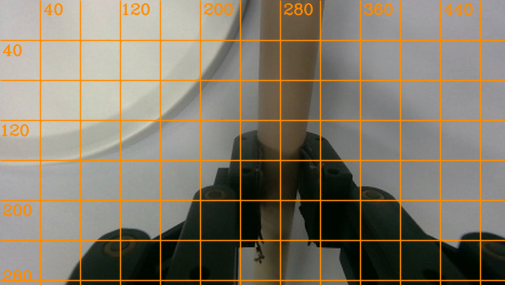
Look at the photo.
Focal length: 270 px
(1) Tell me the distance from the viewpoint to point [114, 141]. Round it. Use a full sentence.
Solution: The image puts point [114, 141] at a depth of 12 cm.
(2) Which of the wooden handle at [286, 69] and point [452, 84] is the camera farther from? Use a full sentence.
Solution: Measured from the camera, the farther of the wooden handle at [286, 69] and point [452, 84] is point [452, 84].
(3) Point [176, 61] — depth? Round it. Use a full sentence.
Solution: The camera is separated from point [176, 61] by 12 cm.
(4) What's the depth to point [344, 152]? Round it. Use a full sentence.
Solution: Measured from the camera, point [344, 152] is 13 cm away.
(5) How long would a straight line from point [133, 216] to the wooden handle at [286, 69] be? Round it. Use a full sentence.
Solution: A string stretched from point [133, 216] to the wooden handle at [286, 69] would measure 11 cm.
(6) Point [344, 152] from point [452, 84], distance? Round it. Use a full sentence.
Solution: The actual distance between point [344, 152] and point [452, 84] is close to 6 cm.
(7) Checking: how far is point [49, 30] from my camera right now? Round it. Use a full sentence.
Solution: Along the camera's viewing axis, point [49, 30] is 12 cm out.
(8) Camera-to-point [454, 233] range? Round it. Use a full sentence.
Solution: Point [454, 233] appears at a camera distance of 13 cm.
